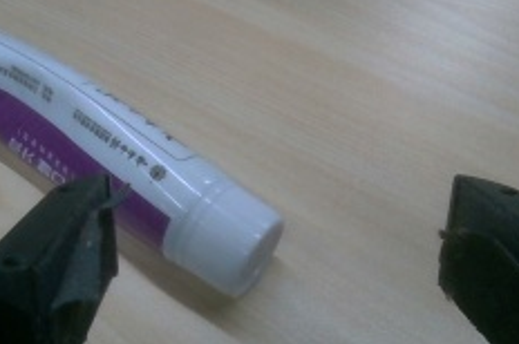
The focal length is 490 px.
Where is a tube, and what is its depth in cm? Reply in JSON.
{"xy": [72, 130], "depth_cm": 14.9}
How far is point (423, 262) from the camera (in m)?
0.15
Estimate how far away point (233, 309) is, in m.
0.14
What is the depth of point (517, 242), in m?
0.08
